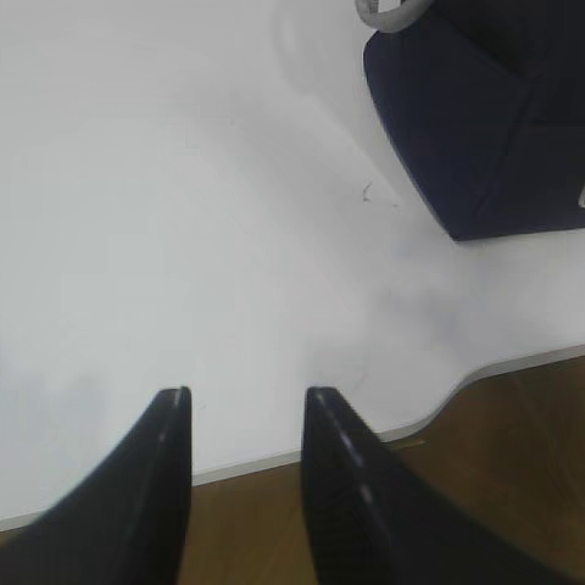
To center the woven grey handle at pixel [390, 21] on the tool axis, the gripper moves 4 inches to the right and 3 inches up.
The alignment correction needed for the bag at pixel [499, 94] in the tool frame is 5 inches to the right and 2 inches up.
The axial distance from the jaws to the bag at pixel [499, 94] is 9 inches.
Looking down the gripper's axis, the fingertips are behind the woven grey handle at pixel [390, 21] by 12 inches.
